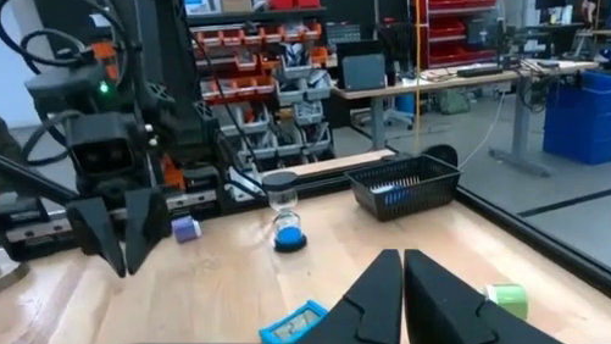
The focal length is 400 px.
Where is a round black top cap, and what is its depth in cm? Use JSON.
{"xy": [279, 181], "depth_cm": 49.7}
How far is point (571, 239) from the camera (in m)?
2.074
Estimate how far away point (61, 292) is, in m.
0.477
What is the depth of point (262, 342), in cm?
37.1
